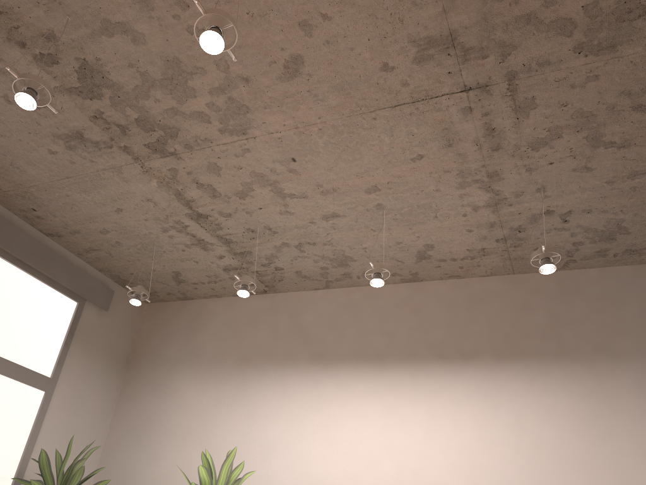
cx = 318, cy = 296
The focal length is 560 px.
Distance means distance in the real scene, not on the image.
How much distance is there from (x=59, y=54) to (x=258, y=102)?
88 cm

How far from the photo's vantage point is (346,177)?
289cm

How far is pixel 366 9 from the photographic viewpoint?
202cm

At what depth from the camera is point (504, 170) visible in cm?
269

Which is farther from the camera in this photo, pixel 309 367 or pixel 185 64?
pixel 309 367

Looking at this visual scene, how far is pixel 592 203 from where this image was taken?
281 centimetres

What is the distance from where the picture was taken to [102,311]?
14.3ft

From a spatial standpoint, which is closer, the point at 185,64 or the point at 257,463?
the point at 185,64

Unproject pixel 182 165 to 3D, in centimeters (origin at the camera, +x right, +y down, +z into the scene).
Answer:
(-74, -70, 300)

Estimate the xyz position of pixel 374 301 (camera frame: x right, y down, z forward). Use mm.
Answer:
(386, 34, 3872)

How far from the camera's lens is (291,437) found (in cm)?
366

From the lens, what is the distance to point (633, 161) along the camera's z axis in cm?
251

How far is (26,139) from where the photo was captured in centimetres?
298

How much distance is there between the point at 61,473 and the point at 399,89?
2936 millimetres

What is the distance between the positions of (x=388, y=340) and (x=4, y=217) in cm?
266

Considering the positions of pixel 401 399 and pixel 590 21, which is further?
pixel 401 399

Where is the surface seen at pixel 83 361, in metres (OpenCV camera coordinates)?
(-1.76, 0.49, 4.17)

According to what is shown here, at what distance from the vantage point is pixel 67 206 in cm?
355

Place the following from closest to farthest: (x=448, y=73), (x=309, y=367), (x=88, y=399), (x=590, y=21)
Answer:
(x=590, y=21), (x=448, y=73), (x=309, y=367), (x=88, y=399)

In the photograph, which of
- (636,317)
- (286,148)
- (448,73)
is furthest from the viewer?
(636,317)

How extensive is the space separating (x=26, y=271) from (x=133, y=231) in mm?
796

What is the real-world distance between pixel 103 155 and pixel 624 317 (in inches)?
119

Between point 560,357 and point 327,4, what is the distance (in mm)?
2270
